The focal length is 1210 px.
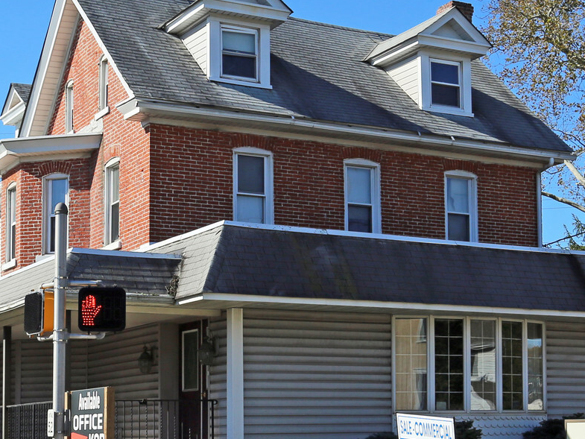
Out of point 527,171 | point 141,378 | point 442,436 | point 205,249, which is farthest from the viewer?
point 527,171

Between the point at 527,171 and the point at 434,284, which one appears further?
the point at 527,171

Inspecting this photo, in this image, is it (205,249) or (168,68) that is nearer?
(205,249)

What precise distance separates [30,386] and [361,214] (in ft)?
26.0

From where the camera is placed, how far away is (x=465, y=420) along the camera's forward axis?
2023 centimetres

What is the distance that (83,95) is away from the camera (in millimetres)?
25771

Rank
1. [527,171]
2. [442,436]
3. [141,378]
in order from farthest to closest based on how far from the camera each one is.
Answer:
1. [527,171]
2. [141,378]
3. [442,436]

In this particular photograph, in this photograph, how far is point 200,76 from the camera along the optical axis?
23388mm

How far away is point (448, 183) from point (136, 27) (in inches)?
282

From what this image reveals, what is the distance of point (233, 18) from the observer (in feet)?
78.2

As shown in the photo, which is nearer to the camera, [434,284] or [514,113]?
[434,284]

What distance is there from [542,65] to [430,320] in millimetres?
19113

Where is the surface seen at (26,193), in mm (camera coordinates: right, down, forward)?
(-5528, -539, 25108)

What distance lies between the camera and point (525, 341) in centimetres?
2180

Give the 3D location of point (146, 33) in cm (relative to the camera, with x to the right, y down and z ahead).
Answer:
(-295, -375, 2450)

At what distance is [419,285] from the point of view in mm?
19899

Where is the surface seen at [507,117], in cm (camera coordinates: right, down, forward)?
(472, -224, 2663)

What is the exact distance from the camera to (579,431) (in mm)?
19110

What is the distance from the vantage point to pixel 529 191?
26.1m

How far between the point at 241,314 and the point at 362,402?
2.82m

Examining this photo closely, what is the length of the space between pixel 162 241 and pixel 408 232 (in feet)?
17.8

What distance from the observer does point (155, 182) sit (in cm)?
2177

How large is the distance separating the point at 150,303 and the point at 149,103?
15.0 ft
